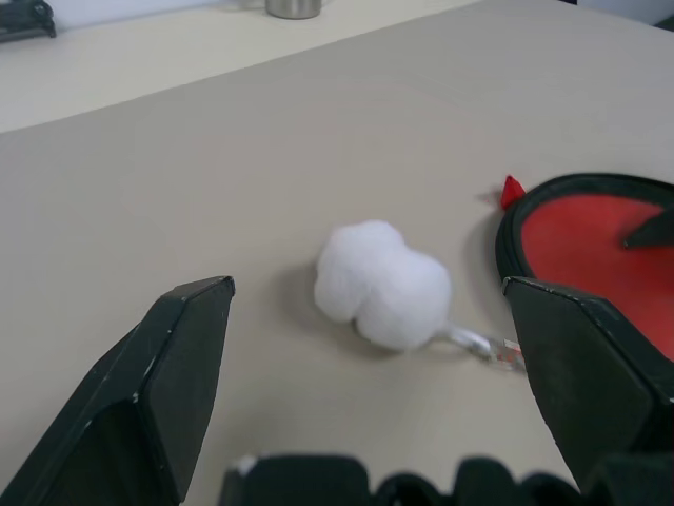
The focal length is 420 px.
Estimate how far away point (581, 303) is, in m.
0.074
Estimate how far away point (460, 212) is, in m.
0.272
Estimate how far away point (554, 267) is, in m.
0.230
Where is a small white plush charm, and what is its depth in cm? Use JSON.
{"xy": [377, 284], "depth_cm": 18.7}
